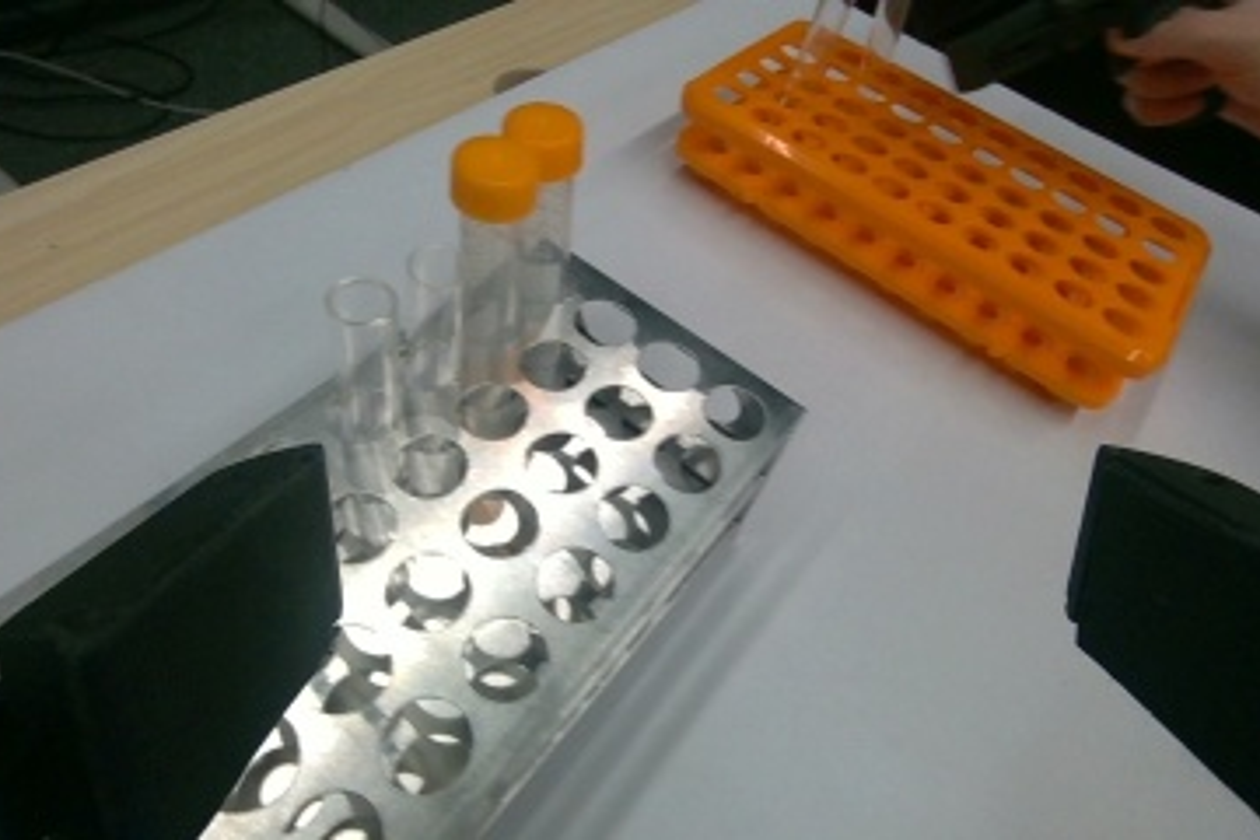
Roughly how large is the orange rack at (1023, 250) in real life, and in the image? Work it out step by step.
Real size ~ 23.9 cm
Edge pixels: (699, 78), (1173, 336)
Size in the image = sqrt((1173 - 699)**2 + (336 - 78)**2) = 540 px
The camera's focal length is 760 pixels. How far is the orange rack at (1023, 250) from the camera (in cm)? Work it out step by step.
Distance = focal length * real size / size in the image = 760 * 23.9 / 540 = 33.6 cm
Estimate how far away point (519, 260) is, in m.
0.193
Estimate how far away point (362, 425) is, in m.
0.189
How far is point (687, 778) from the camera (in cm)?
22.6
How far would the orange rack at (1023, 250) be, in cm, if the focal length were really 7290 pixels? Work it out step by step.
Distance = focal length * real size / size in the image = 7290 * 23.9 / 540 = 322.6 cm
